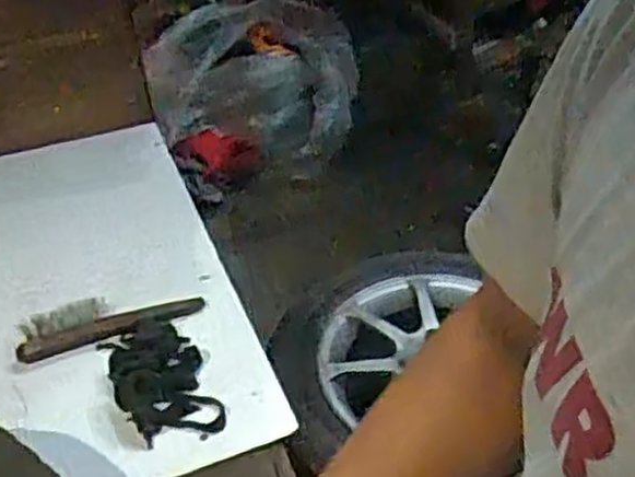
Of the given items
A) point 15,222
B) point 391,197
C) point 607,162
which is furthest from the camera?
point 391,197

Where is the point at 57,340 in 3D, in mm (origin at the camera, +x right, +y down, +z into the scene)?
(-285, 112, 909)

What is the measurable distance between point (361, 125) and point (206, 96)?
0.40 meters

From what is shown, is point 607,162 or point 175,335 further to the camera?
point 175,335

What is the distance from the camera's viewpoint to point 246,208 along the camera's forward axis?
2.13 m

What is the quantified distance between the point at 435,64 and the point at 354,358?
3.108 ft

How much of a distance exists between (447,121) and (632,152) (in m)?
1.87

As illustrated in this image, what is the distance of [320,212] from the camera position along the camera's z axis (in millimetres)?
2176

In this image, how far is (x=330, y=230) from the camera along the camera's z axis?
2214mm

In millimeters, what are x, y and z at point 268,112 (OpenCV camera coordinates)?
(-121, -311, 2017)

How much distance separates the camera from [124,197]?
3.766 ft

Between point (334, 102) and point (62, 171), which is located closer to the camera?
point (62, 171)

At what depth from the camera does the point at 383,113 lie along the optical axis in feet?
6.84

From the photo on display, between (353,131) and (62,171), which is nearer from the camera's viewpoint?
(62,171)

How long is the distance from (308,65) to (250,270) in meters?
0.56

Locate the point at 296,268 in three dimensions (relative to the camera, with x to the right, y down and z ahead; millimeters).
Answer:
(-56, 81, 2215)

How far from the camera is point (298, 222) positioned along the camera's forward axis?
85.53 inches

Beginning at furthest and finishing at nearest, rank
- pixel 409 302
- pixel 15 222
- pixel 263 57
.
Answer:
pixel 263 57, pixel 409 302, pixel 15 222

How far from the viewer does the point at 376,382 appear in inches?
48.92

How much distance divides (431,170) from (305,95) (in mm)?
406

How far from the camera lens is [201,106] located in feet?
6.51

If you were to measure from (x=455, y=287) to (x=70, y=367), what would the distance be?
2.342ft

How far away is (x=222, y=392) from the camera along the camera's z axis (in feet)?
2.87
